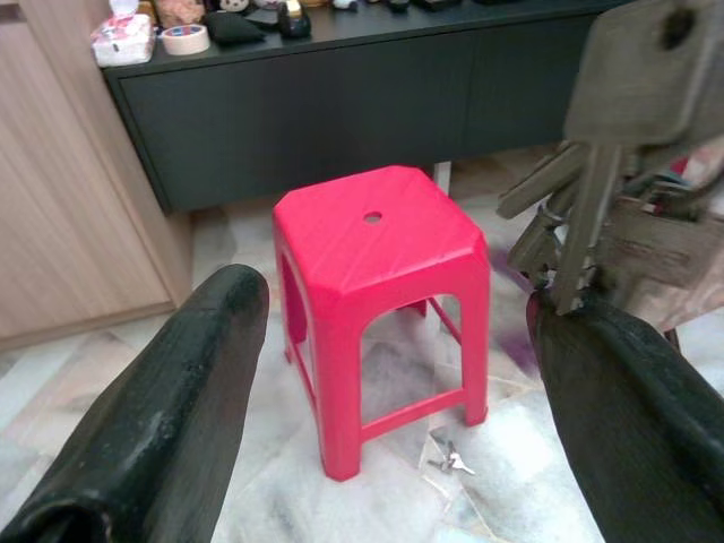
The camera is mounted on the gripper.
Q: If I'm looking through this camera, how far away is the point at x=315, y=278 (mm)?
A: Roughly 607mm.
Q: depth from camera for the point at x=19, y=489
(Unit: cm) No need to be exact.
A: Maybe 85cm.
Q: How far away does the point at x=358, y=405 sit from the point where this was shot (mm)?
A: Depth: 731mm.
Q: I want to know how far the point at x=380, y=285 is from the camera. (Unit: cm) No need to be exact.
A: Looks like 60cm.
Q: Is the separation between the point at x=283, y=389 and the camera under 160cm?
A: yes
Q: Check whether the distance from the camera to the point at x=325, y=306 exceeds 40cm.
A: yes
